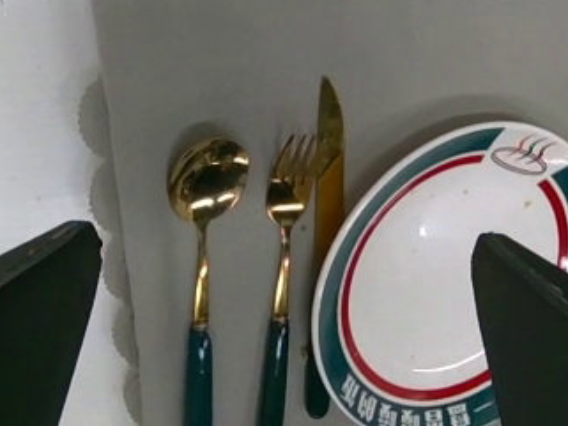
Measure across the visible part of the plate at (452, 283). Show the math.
Actual size ~ 19.5 cm
Edges: (346, 416), (560, 138)
Size in pixels = sqrt((560 - 346)**2 + (416 - 138)**2) = 351 px
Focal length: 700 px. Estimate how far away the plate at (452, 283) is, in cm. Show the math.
Distance from the camera = focal length * actual size / size in pixels = 700 * 19.5 / 351 = 38.9 cm
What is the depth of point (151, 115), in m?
0.307
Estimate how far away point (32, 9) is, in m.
0.285
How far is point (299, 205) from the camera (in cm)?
35.0
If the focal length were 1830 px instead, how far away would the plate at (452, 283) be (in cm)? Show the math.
Distance from the camera = focal length * actual size / size in pixels = 1830 * 19.5 / 351 = 101.7 cm
